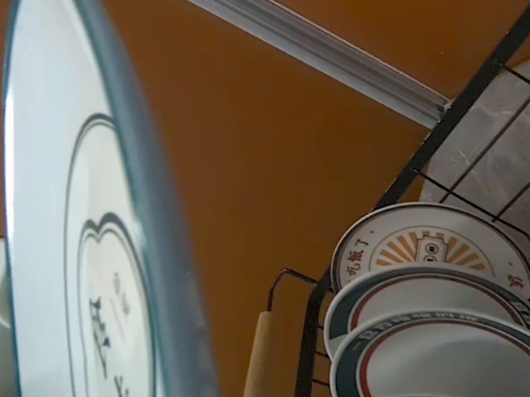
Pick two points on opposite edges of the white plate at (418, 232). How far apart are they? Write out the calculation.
Actual span ≈ 15.6 cm
Opposite edges: (339, 243), (521, 255)
Apparent span = sqrt((521 - 339)^2 + (255 - 243)^2) = 182 px
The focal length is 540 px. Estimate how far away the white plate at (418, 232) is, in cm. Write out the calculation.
Depth = focal length * actual span / apparent span = 540 * 15.6 / 182 = 46.3 cm
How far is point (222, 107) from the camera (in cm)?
78.1
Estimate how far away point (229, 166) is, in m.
0.766
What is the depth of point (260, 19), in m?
0.807
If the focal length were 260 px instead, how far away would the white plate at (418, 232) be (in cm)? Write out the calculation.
Depth = focal length * actual span / apparent span = 260 * 15.6 / 182 = 22.3 cm
